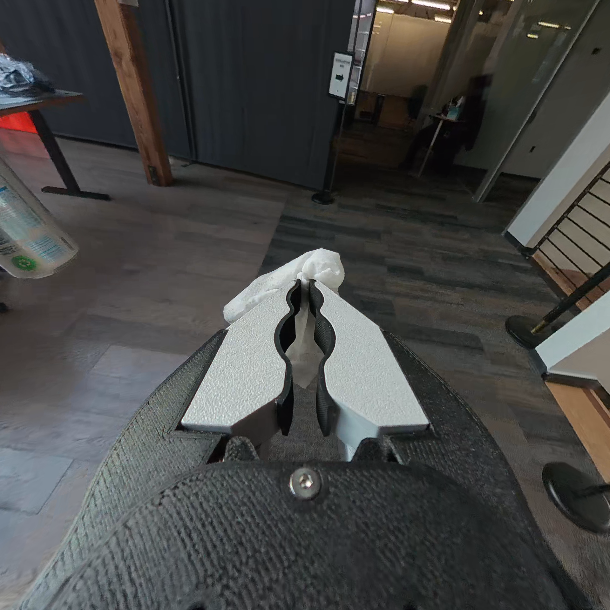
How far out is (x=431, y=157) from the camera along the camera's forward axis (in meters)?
4.122

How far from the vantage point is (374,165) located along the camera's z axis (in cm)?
425.0

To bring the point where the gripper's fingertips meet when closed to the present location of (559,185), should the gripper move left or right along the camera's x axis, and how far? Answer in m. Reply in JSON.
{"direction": "right", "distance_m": 2.301}

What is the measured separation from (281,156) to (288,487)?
11.069 feet

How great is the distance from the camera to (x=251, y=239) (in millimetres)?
2203

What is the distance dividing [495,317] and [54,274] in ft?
9.978

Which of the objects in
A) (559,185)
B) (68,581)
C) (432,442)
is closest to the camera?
(68,581)

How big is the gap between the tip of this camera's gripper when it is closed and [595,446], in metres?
1.997

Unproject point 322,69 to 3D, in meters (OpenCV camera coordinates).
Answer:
(0.157, -2.135, 2.322)

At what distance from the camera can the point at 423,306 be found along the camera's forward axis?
188.5cm

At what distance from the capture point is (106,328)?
55.14 inches

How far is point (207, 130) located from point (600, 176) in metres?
3.747

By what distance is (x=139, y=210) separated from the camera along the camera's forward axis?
230.6cm

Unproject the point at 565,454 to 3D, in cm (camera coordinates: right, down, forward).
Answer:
(127.0, 72.9, 124.5)

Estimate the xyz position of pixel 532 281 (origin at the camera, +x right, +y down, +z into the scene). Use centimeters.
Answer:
(204.4, -20.7, 230.4)

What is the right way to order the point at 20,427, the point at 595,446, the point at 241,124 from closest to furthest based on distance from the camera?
1. the point at 20,427
2. the point at 595,446
3. the point at 241,124

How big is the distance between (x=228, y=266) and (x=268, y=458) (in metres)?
1.321

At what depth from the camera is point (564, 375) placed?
59.24 inches

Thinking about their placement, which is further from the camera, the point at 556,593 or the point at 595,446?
the point at 595,446

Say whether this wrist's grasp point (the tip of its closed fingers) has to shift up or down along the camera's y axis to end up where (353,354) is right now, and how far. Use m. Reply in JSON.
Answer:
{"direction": "down", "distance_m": 0.031}

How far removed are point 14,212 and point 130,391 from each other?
1.194 metres

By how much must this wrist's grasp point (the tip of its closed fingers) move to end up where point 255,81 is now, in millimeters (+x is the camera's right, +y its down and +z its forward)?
(-491, -2202, 2389)

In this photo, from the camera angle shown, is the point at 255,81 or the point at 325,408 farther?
the point at 255,81

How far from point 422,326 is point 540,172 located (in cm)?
508.2

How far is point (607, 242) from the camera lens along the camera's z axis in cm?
201.4

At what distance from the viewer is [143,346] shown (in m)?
1.349

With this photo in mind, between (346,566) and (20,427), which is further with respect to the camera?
(20,427)
